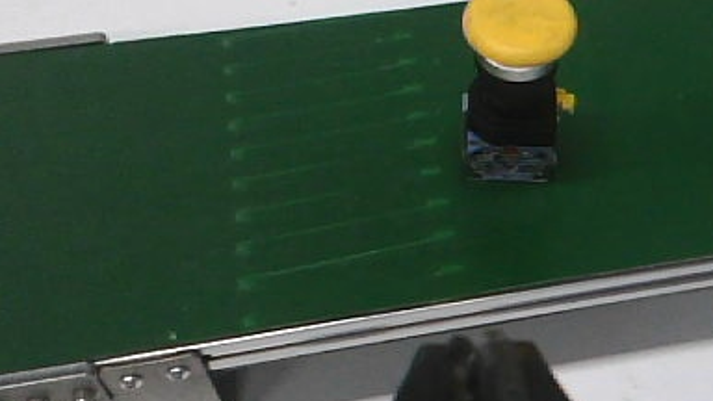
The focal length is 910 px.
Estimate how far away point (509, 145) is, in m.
0.334
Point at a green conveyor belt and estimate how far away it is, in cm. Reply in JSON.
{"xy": [112, 199], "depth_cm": 34.6}
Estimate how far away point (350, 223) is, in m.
0.342
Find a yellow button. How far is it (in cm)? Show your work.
Position in the image: (520, 23)
Edges: (463, 23), (576, 23)
Size in the image = 576 - 463 = 113 px
Real size: about 3.7 cm
Distance = focal length * real size / size in the image = 910 * 3.7 / 113 = 29.8 cm
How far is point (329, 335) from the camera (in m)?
0.325
